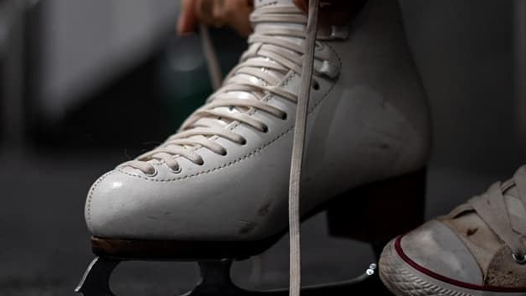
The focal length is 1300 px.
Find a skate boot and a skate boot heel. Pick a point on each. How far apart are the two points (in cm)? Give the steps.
Skate boot: at (258, 148), depth ≈ 94.3 cm
Skate boot heel: at (379, 209), depth ≈ 102.9 cm
Gap in the image plane ≈ 10.8 cm
Depth gap = 102.9 - 94.3 = 8.6 cm
Total distance = √(gap in the image plane² + depth gap²) = √(10.8² + 8.6²) = 13.8 cm
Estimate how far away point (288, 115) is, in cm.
95.7
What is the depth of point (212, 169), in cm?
92.5
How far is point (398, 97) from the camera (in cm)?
101.5
